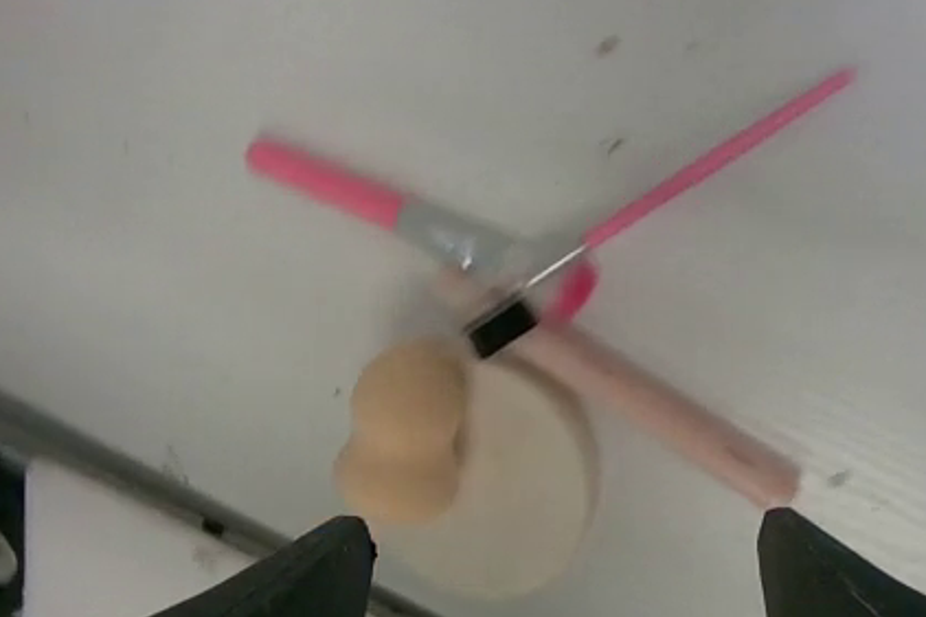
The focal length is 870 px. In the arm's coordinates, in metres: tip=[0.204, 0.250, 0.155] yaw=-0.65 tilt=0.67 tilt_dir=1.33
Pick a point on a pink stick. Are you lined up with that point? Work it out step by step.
Pink stick: at (837, 82)
Spot straight below the gripper: (703, 376)
Gap right in the picture ≈ 0.035 m
Gap up in the picture ≈ 0.082 m
Picture right, in the arm's axes = (cos(yaw), sin(yaw)) = (cos(-0.65), sin(-0.65)) = (0.796, -0.605)
Picture up, in the arm's axes = (-sin(yaw), cos(yaw)) = (0.605, 0.796)
Move = gap right × picture right + gap up × picture up = 0.035 × (0.796, -0.605) + 0.082 × (0.605, 0.796) = (0.077, 0.044) m
New position = tip + move = (0.204, 0.250) + (0.077, 0.044) = (0.281, 0.294) m
Length of the move = √(0.077² + 0.044²) = 0.089 m
Lined up (within 0.02 m)? 0.089 ≥ 0.02, so no
